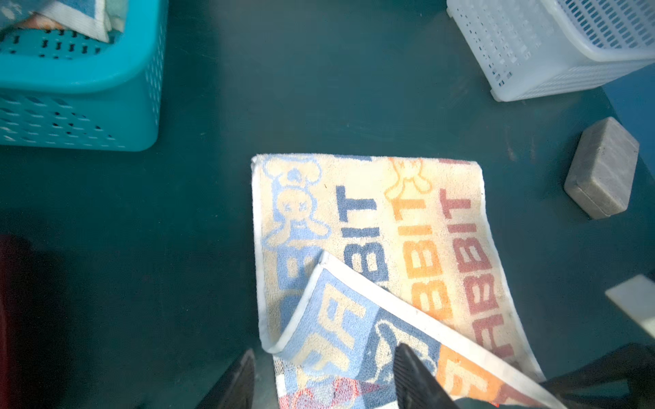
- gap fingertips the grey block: 42.5 centimetres
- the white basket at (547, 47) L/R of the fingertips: Right
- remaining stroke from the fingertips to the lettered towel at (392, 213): 15.0 centimetres
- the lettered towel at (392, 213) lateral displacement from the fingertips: 7.3 centimetres to the right
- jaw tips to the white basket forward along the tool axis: 25.3 centimetres
